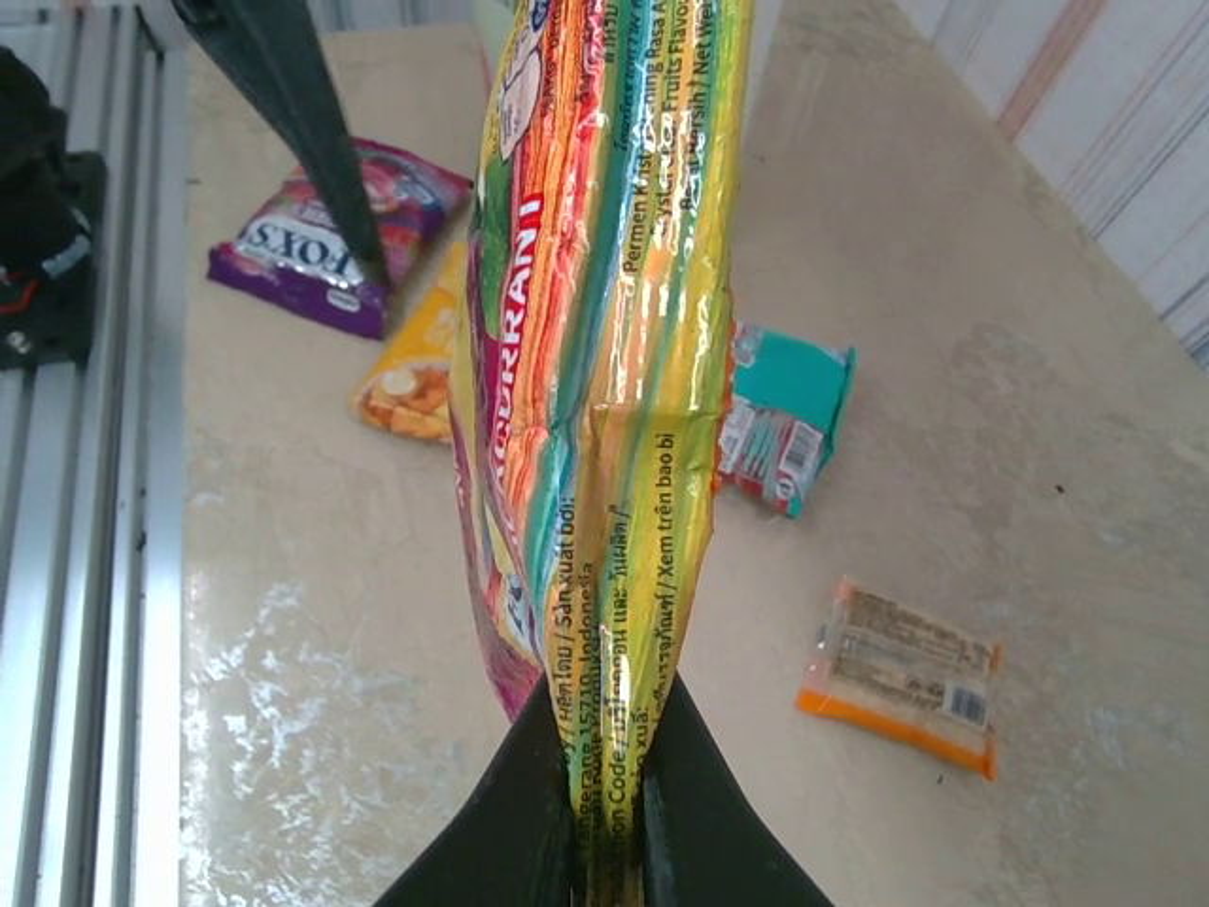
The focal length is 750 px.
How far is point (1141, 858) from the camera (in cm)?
36.8
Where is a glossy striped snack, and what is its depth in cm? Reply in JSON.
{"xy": [594, 341], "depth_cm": 6.8}
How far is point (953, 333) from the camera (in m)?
0.543
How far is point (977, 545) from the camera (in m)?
0.454
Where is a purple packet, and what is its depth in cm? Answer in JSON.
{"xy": [288, 259], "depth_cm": 49.6}
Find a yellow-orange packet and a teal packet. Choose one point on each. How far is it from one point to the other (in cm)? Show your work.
Yellow-orange packet: pixel (892, 671), depth ≈ 39.3 cm
Teal packet: pixel (790, 382), depth ≈ 46.1 cm
Gap across the image ≈ 16.4 cm
Depth gap = 46.1 − 39.3 = 6.8 cm
Straight-line distance = √(gap across the image² + depth gap²) = √(16.4² + 6.8²) = 17.8 cm
